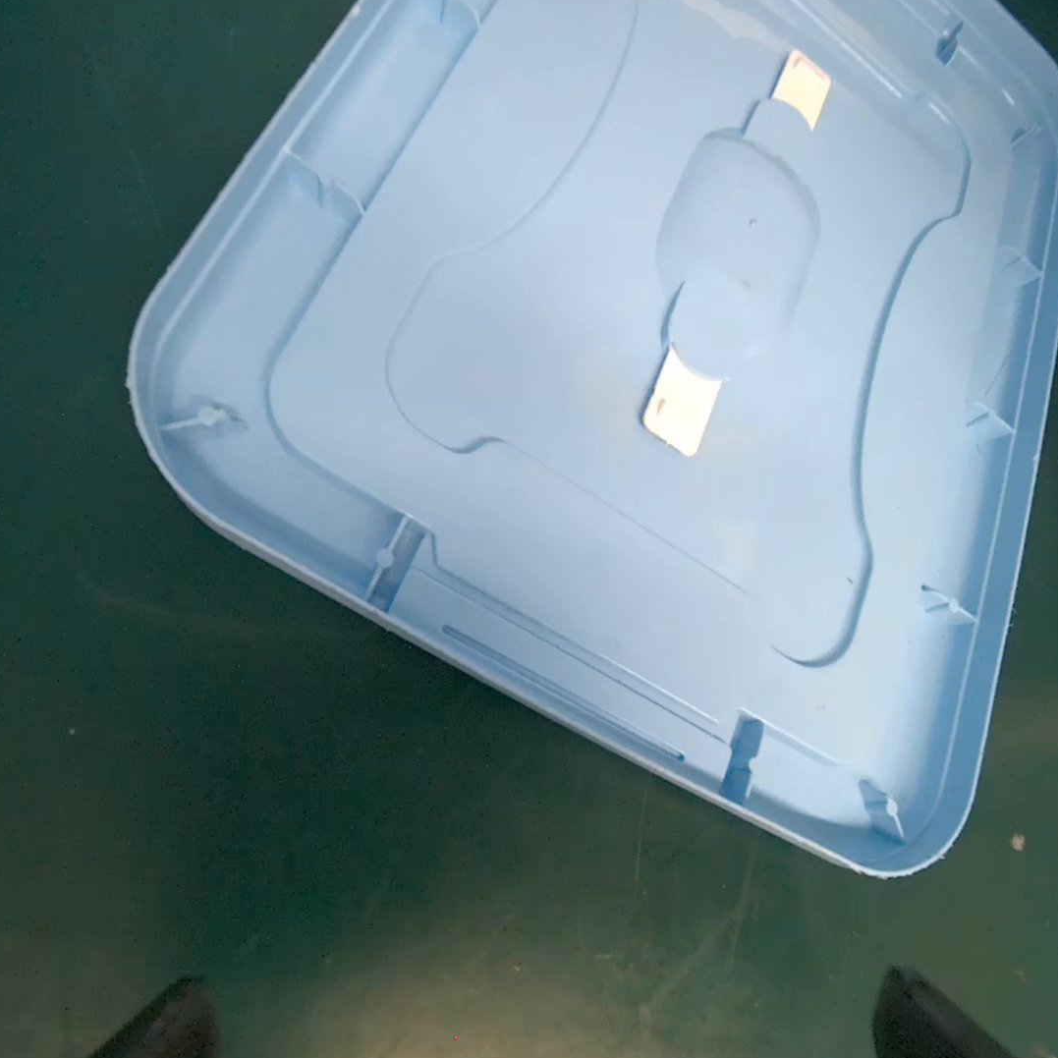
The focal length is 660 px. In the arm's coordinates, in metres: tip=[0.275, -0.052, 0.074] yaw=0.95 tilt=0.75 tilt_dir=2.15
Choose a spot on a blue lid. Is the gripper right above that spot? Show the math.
Blue lid: at (596, 334)
Where the gripper would land: (443, 918)
Error right in the image ≈ 0.037 m
Error up in the image ≈ 0.143 m
Image right, in the arm's axes = (cos(yaw), sin(yaw)) = (cos(0.95), sin(0.95)) = (0.582, 0.813)
Image up, in the arm's axes = (-sin(yaw), cos(yaw)) = (-0.813, 0.582)
Move = error right · image right + error up · image up = 0.037 · (0.582, 0.813) + 0.143 · (-0.813, 0.582) = (-0.095, 0.113) m
Goal = tip + move = (0.275, -0.052) + (-0.095, 0.113) = (0.180, 0.061) m
Distance to move = √((-0.095)² + 0.113²) = 0.148 m
Lined up (within 0.02 m)? 0.148 ≥ 0.02, so no
